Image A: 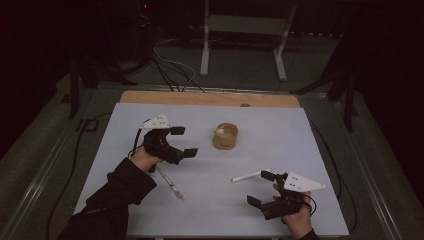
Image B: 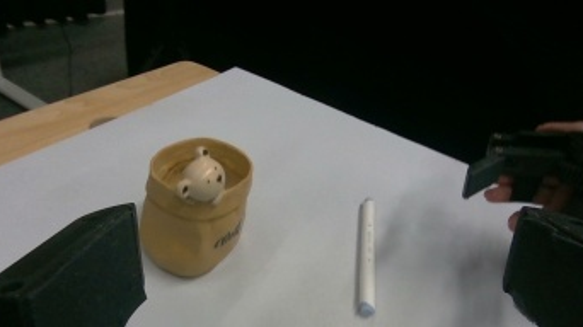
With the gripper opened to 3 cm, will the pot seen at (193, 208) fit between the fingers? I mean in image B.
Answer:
No
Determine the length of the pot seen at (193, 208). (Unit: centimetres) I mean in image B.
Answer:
10.9 cm
